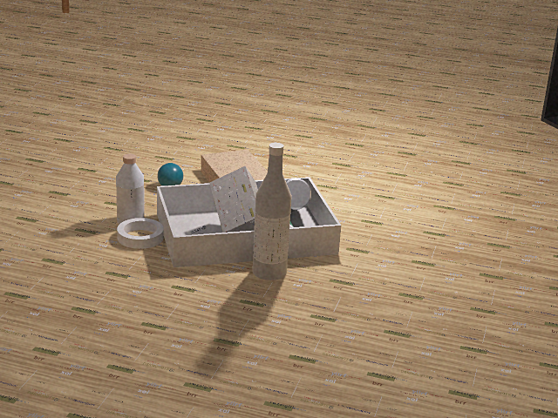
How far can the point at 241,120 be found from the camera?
2.98 m

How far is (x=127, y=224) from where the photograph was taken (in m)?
2.30

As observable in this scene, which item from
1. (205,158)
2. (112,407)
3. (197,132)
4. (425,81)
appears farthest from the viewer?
(425,81)

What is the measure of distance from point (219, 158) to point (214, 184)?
0.30 metres

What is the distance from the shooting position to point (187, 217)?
239.2 cm

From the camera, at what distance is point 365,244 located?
232.2 cm

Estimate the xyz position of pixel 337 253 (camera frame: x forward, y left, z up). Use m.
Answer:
(2.271, -0.134, -0.103)

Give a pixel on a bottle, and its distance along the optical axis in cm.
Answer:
(272,220), 208.8 cm

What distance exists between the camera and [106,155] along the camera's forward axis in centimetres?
270.2

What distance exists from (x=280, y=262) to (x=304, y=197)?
24.9cm

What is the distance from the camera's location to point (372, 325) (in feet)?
6.61

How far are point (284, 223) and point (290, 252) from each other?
0.504 feet

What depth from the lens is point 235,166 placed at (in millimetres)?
2557

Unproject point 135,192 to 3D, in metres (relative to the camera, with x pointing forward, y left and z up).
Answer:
(2.302, 0.332, 0.037)

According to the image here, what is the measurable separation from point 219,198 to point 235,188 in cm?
4.4

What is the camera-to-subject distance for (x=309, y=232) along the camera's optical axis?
2.23 meters

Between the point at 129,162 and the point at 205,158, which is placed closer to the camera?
the point at 129,162

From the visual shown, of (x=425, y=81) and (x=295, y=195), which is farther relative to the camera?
(x=425, y=81)
